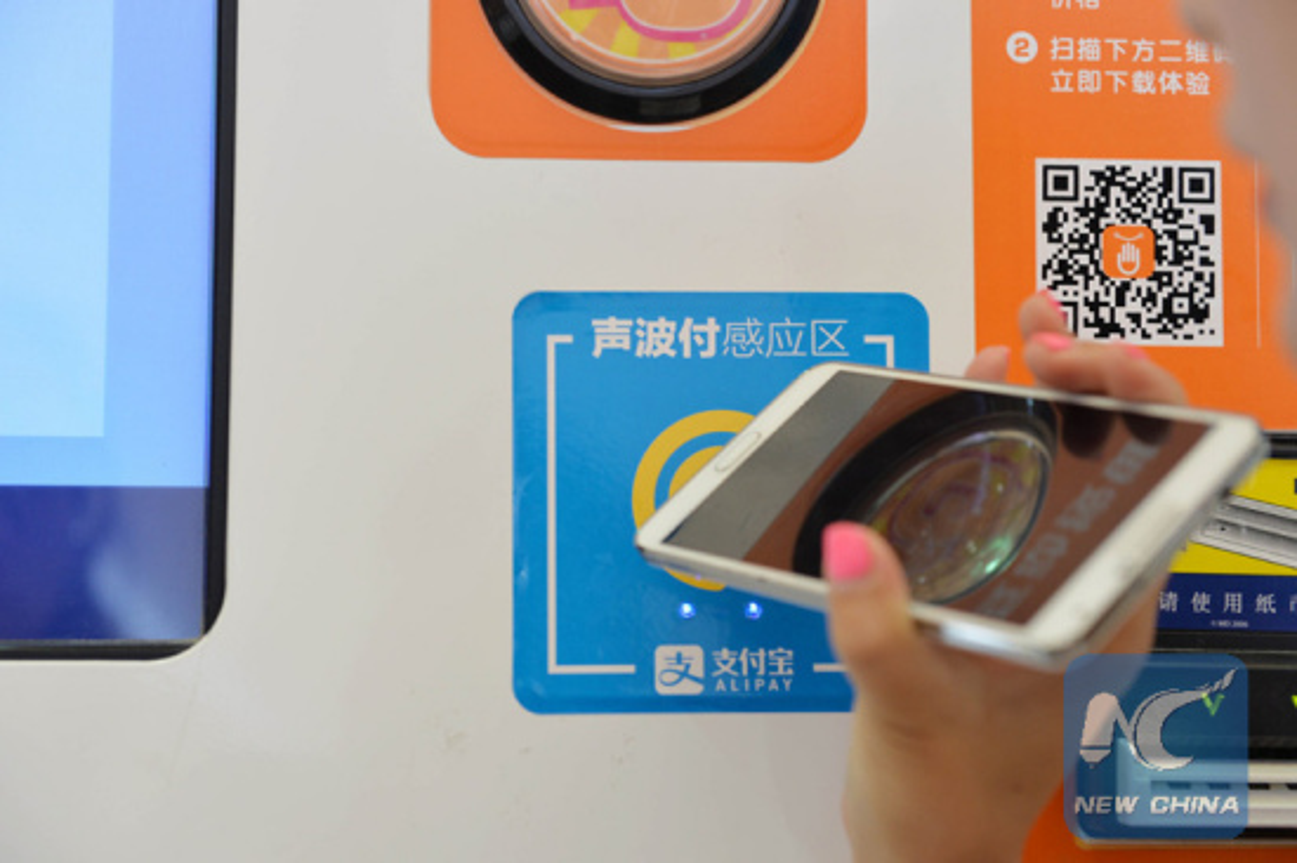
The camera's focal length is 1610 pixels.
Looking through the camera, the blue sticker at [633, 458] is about 50.6 centimeters away.
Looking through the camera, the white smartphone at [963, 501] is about 45.9 centimeters away.
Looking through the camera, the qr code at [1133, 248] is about 50.9 centimeters away.
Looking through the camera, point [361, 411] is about 50.4 centimeters away.
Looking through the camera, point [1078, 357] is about 45.0 centimeters away.
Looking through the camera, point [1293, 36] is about 41.6 centimeters away.
